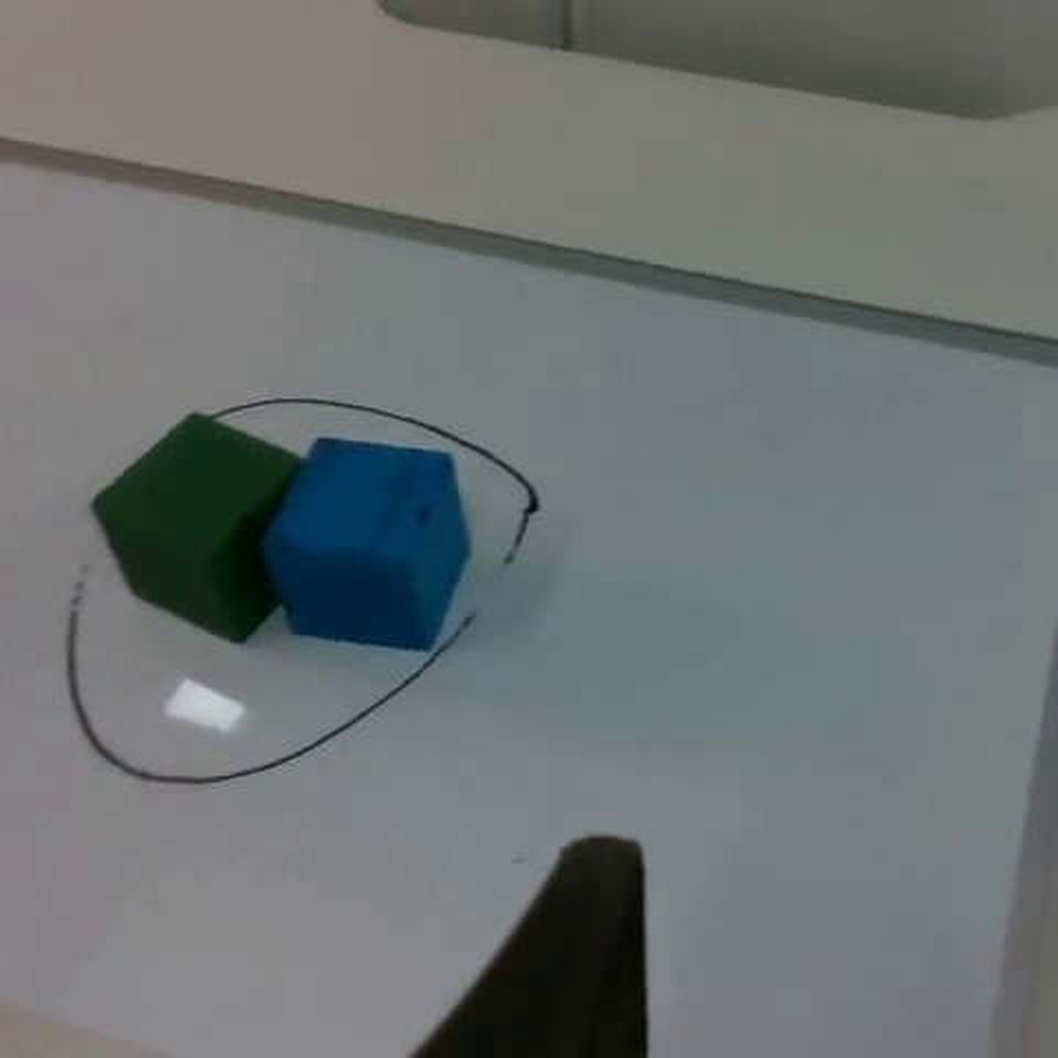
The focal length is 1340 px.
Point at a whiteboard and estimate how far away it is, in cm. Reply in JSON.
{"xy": [785, 640], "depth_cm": 46.3}
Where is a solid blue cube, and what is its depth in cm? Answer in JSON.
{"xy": [369, 538], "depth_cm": 42.6}
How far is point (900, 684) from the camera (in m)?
0.452
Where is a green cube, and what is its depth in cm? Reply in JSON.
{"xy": [188, 512], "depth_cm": 43.5}
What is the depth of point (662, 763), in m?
0.431
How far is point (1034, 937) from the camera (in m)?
0.393
